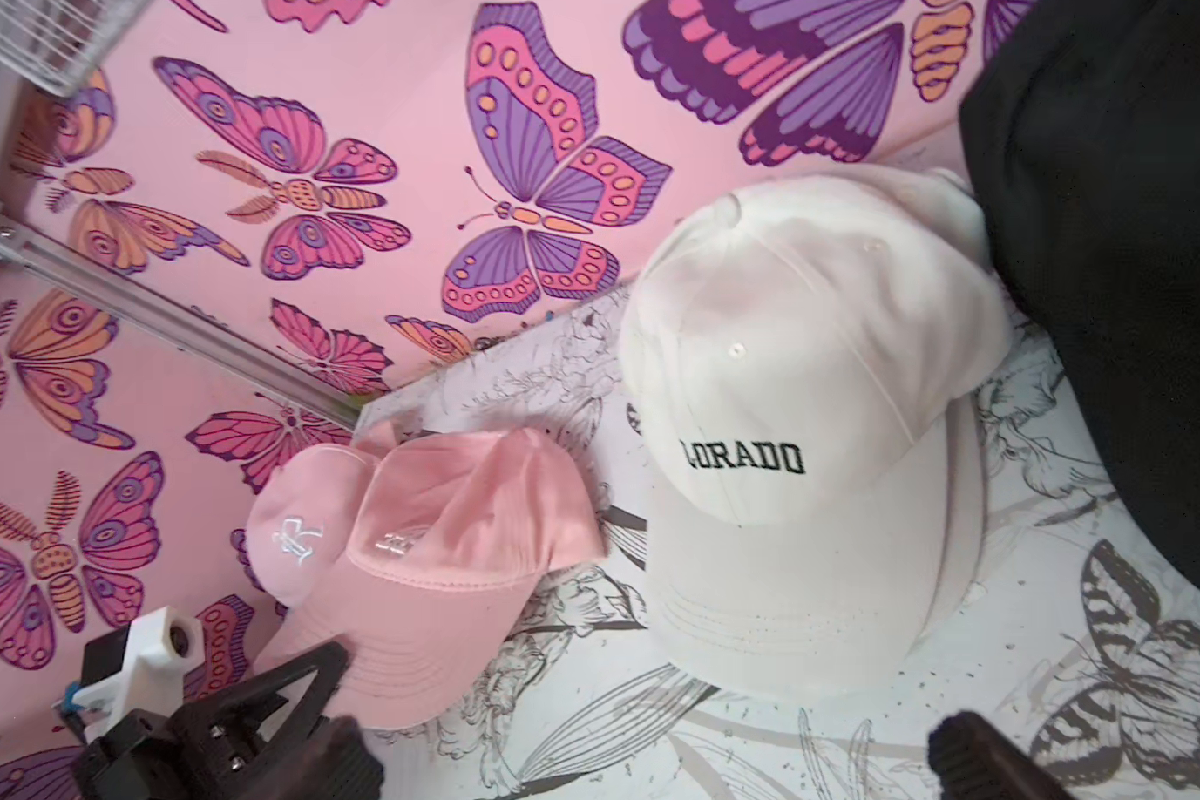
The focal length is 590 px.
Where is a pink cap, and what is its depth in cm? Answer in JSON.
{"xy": [476, 515], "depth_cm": 38.3}
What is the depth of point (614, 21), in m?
0.369
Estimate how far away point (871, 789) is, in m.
0.247
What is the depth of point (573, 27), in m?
0.374
